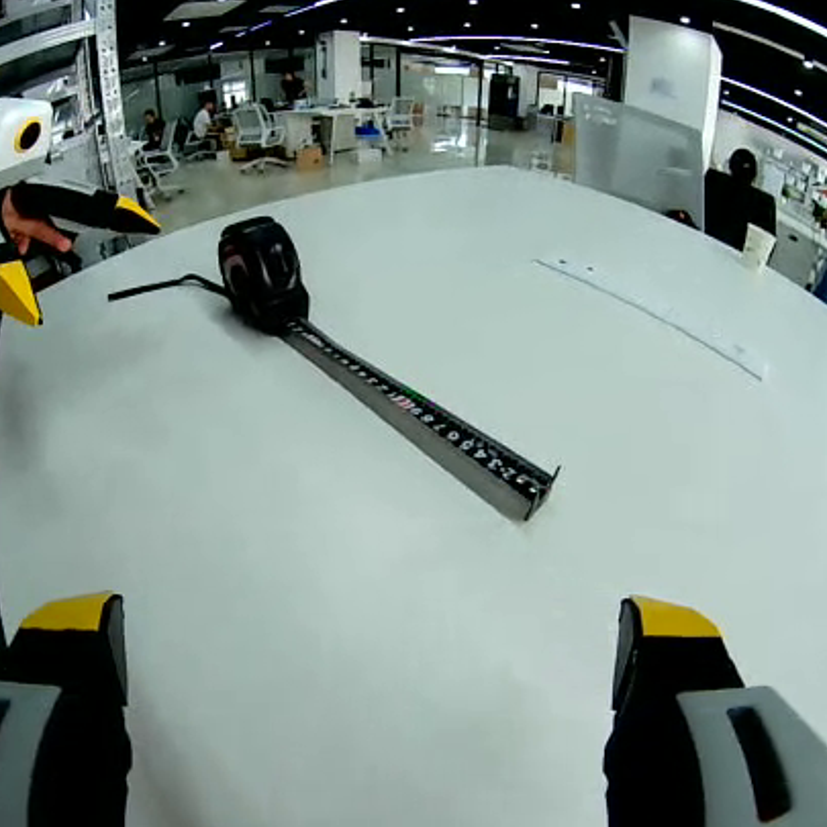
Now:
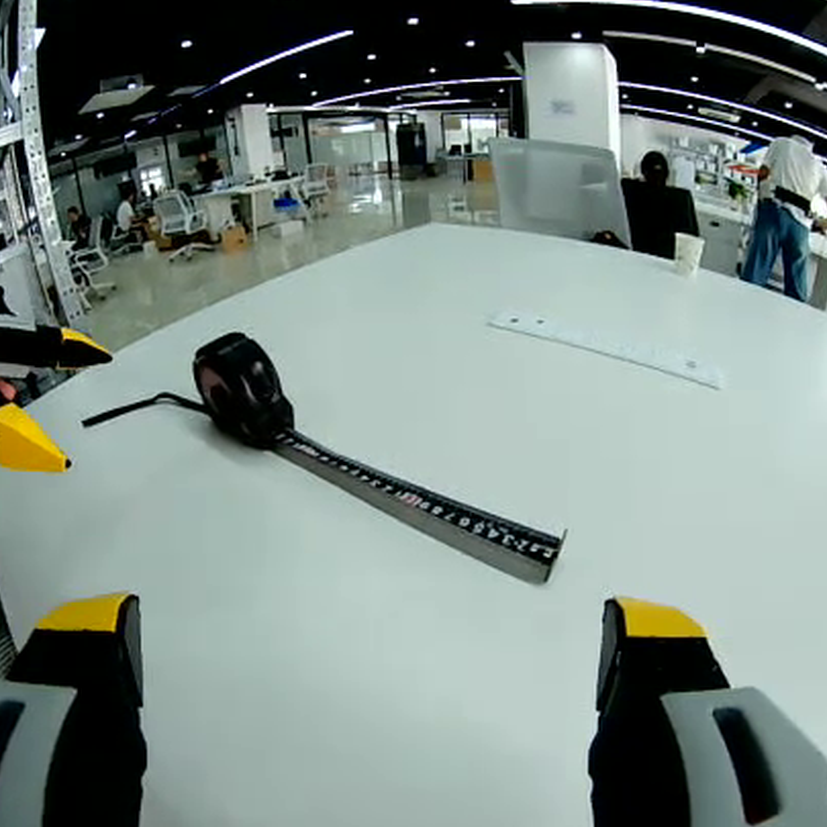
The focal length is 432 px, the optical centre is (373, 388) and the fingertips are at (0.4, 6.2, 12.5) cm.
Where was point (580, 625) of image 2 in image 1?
[555, 572]
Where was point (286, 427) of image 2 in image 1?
[299, 316]
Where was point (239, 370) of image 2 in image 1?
[258, 249]
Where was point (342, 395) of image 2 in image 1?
[371, 302]
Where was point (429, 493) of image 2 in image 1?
[424, 399]
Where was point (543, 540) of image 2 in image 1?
[533, 473]
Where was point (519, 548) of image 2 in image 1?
[505, 476]
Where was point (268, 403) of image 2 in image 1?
[283, 288]
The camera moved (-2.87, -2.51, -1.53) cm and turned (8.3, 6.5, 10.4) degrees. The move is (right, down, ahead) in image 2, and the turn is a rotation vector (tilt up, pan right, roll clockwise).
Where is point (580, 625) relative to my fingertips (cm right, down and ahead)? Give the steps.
Match in image 1: (555, 572)
Lens distortion: too large to triangulate
Estimated depth ≈ 18.2 cm
Right of the camera ≈ 10.8 cm
Down from the camera ≈ 12.4 cm
Offset = (right, down, depth) - fingertips = (10.8, 12.4, 18.2) - (0.4, 6.2, 12.5) = (10.4, 6.2, 5.7) cm
Is that point where the fingertips would close? no
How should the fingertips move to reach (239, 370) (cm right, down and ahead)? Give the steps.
Match in image 1: (258, 249)
Lens distortion: too large to triangulate
Estimated depth ≈ 32.9 cm
Right of the camera ≈ -10.5 cm
Down from the camera ≈ -1.4 cm
Offset = (right, down, depth) - fingertips = (-10.5, -1.4, 32.9) - (0.4, 6.2, 12.5) = (-10.9, -7.6, 20.4) cm
Is that point where the fingertips would close? no
